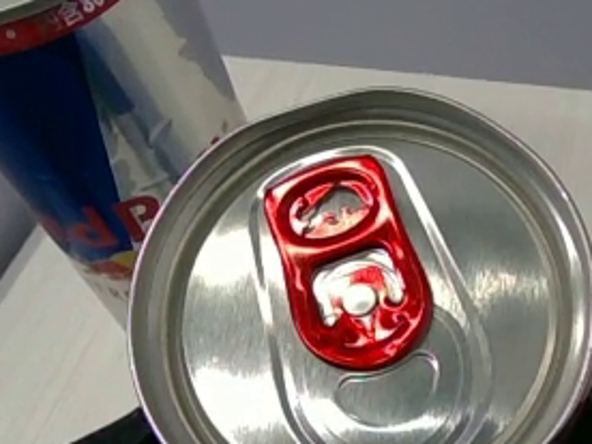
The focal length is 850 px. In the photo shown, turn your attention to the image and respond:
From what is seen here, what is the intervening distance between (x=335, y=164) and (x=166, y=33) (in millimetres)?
59

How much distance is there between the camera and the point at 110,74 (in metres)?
0.155

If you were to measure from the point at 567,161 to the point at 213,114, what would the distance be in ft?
0.444

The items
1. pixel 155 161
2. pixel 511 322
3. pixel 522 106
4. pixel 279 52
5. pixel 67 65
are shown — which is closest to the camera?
pixel 511 322

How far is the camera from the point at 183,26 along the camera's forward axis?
165 millimetres

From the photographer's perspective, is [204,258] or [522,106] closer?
[204,258]

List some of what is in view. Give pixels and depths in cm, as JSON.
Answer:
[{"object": "blue-silver-red can", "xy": [365, 314], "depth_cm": 10.5}]

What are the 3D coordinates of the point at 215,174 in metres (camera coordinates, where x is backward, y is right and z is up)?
(-0.118, -0.010, 0.006)

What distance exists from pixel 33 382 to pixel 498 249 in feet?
0.629

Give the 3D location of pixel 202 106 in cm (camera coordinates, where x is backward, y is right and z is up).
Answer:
(-17.5, -1.8, 2.3)

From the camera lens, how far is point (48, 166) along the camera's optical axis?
16.9 cm

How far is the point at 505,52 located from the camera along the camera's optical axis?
480mm

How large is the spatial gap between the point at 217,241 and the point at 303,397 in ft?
0.082

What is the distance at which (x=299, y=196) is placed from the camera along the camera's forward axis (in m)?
0.115

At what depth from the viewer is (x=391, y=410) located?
0.330 ft

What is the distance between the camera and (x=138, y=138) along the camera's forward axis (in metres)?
0.167

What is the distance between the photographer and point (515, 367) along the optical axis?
99mm
